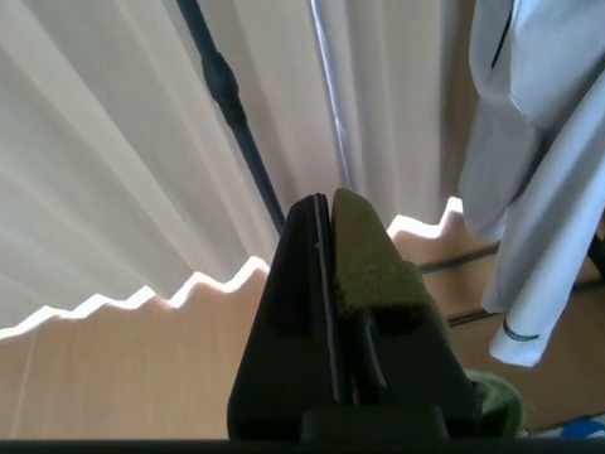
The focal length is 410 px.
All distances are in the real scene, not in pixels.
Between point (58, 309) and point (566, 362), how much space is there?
1449mm

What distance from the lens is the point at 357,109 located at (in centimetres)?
82.5

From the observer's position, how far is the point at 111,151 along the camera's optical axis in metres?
0.843

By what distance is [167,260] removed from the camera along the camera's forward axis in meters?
1.217

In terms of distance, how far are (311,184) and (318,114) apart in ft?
0.755

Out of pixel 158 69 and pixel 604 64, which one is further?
pixel 158 69

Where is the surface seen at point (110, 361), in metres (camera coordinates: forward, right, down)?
(1.252, -0.591, 0.412)

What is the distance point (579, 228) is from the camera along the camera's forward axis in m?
0.493

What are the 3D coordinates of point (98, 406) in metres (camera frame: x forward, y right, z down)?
(1.183, -0.592, 0.522)

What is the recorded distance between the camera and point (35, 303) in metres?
1.247

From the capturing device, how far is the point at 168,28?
2.089 feet

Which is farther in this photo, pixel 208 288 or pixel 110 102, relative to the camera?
pixel 208 288

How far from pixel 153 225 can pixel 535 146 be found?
0.908 m

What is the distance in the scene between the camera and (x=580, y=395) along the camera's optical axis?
3.086 feet

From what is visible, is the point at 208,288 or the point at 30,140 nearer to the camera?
the point at 30,140

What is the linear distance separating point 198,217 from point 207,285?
1.159 feet

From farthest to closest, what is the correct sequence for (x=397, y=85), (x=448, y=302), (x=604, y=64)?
(x=448, y=302) → (x=397, y=85) → (x=604, y=64)

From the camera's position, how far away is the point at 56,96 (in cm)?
72.4

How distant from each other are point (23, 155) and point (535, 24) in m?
0.862

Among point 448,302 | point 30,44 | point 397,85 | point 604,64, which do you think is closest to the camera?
point 604,64

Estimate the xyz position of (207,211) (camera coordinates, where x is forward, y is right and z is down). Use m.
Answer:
(1.048, -0.243, -0.041)

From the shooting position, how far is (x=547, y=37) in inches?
17.12

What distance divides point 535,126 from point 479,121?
1.005 feet
